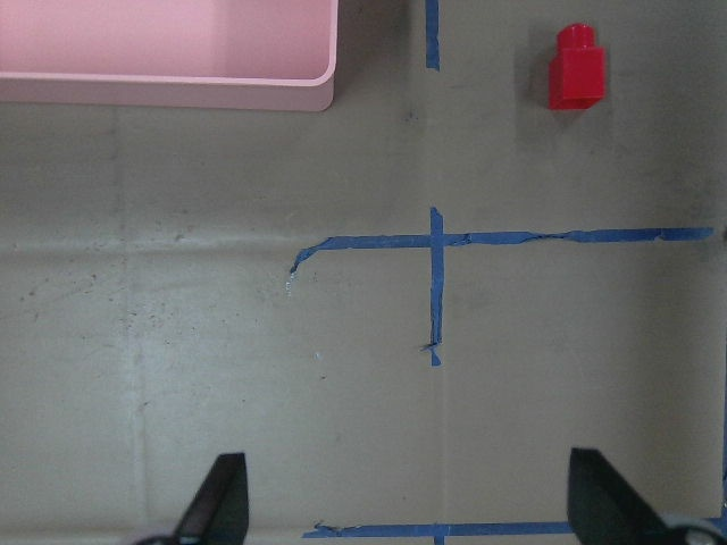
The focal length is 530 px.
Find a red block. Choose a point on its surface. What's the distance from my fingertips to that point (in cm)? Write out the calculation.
Where the fingertips would meet: at (404, 462), depth ≈ 16.0 cm
Red block: at (579, 63), depth ≈ 38.0 cm
Ahead = object depth − fingertip depth = 38.0 − 16.0 = 22.0 cm
Right of the fingertips ≈ 14.2 cm
Down from the fingertips ≈ -20.9 cm
Total distance = √(ahead² + right² + down²) = √(22.0² + 14.2² + (-20.9)²) = 33.5 cm
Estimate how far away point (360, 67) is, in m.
0.41
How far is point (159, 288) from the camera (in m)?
0.43
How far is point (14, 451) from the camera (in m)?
0.44
